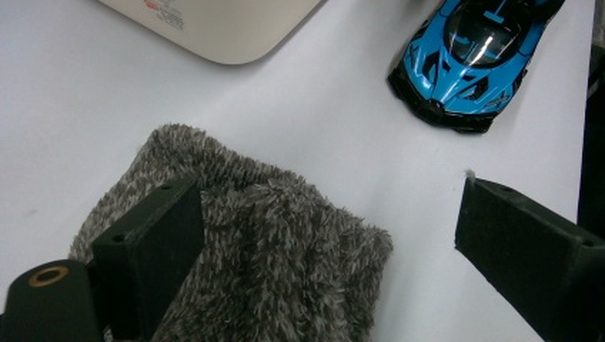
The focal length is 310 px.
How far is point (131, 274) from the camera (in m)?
0.062
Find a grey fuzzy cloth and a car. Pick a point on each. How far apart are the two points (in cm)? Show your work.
Grey fuzzy cloth: at (283, 282), depth: about 10.1 cm
Car: at (457, 74), depth: about 17.9 cm
Offset across the image: about 13.4 cm
Depth offset = 17.9 - 10.1 = 7.8 cm
Total distance = sqrt(offset across the image^2 + depth offset^2) = sqrt(13.4^2 + 7.8^2) = 15.5 cm
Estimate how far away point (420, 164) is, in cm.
17.7
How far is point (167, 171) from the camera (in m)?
0.150
